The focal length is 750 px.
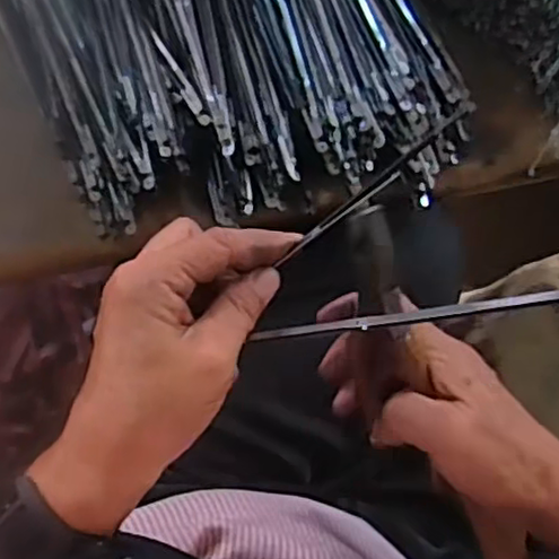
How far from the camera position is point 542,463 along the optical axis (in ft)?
1.161

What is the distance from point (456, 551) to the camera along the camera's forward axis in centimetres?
51.5

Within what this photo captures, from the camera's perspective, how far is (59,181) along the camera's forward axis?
1.540 ft

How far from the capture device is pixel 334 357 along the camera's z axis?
42.2 cm

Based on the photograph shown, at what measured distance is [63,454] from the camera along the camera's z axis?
0.957 feet

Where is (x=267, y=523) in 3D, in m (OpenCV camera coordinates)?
(-0.008, 0.129, 0.398)

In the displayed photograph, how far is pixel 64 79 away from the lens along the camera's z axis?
453 millimetres

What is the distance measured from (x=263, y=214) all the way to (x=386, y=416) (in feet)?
0.521

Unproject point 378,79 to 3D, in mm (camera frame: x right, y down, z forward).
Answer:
(58, -120, 453)

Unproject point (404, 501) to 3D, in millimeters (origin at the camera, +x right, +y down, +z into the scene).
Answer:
(83, 151, 520)

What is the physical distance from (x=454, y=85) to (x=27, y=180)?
0.914ft

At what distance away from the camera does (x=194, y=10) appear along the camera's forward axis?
44.6 cm

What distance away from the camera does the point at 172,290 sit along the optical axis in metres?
0.298

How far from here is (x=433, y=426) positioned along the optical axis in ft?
1.129
